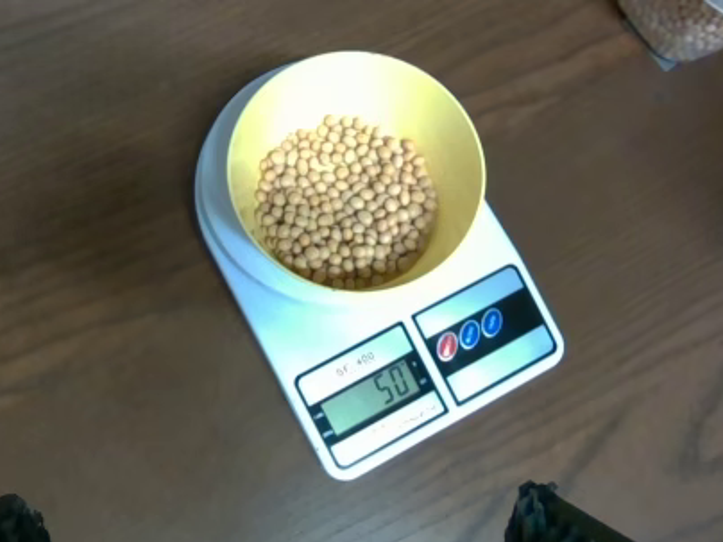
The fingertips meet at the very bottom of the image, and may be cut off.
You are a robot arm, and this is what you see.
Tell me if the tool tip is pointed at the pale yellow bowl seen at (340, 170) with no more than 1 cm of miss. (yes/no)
No
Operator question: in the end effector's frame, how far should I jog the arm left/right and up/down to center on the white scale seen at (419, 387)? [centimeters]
Move the gripper 7.6 cm right and 9.7 cm down.
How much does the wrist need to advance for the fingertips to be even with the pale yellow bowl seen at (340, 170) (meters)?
0.237 m more.
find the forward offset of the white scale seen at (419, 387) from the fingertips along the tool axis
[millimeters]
196 mm more.
